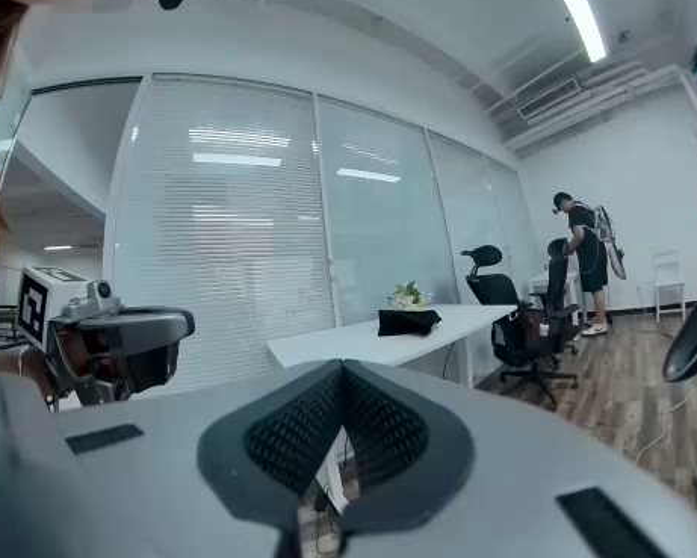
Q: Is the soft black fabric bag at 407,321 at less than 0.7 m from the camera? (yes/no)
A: No.
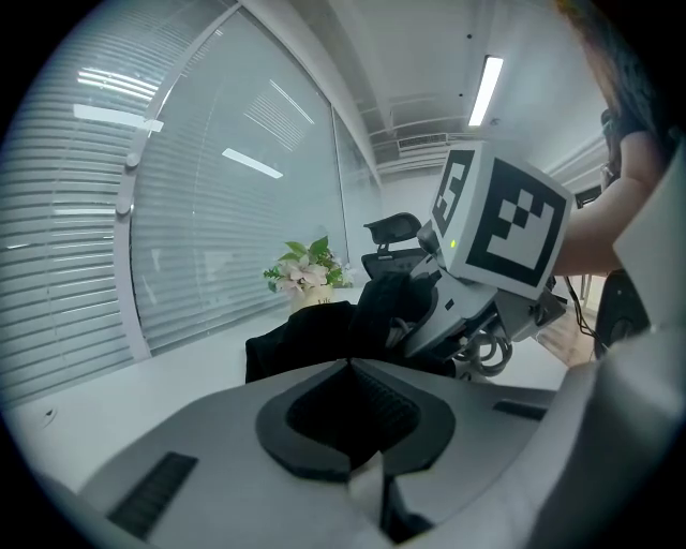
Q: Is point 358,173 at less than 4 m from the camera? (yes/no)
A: Yes.
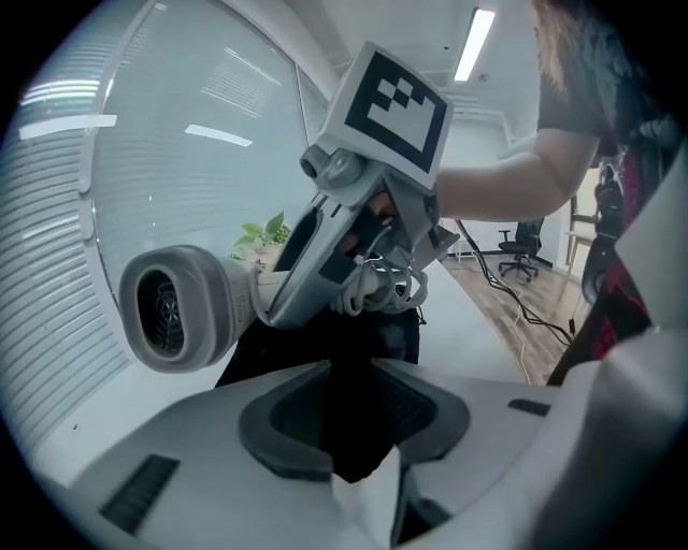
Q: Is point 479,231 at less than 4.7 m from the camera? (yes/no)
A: Yes.
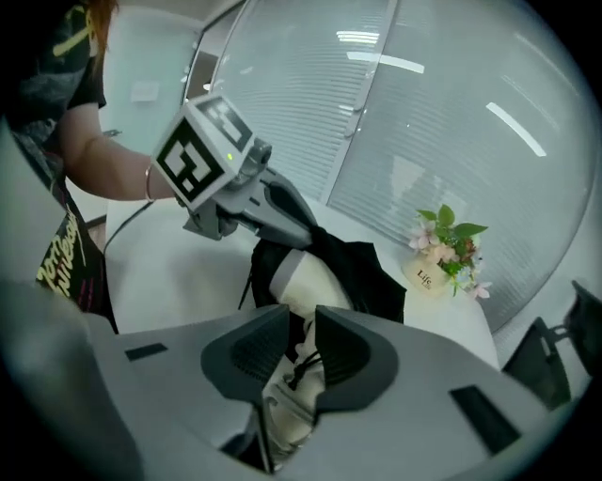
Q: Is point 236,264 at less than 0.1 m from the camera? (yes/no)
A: No.
